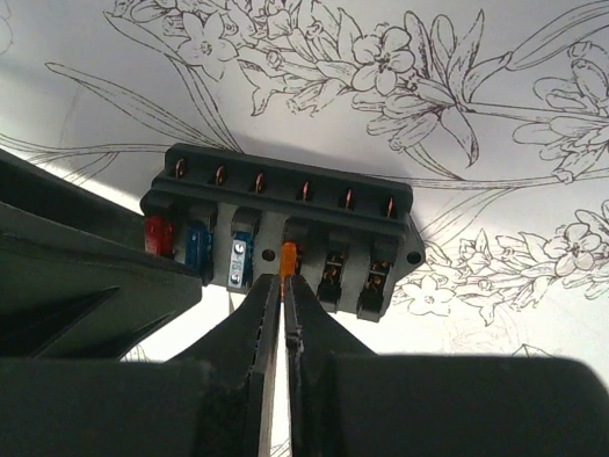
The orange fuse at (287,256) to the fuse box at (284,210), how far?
1.6 cm
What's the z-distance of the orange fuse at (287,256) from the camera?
15.3 cm
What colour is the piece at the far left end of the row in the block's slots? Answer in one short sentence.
It is red.
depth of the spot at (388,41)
15.2 cm
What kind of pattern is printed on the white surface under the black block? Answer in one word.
Floral
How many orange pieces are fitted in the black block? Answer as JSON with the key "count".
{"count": 1}
